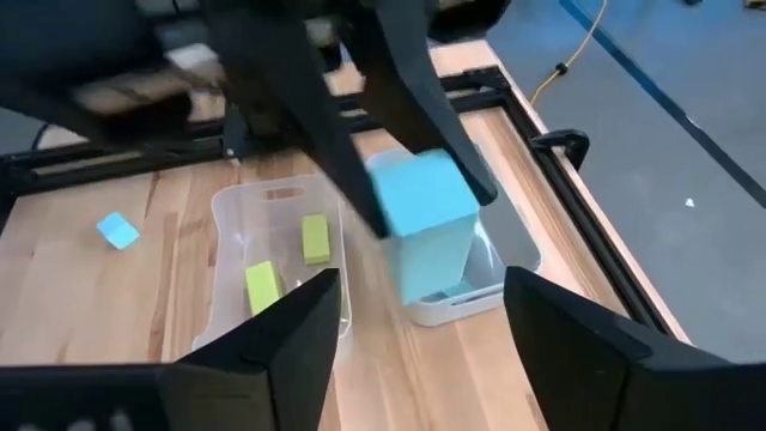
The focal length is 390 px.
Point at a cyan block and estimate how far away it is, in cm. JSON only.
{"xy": [117, 231], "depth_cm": 47.6}
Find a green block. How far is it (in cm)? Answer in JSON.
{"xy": [315, 228], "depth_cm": 47.4}
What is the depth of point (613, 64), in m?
2.117
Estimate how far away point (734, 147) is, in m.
1.719
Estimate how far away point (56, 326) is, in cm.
43.3
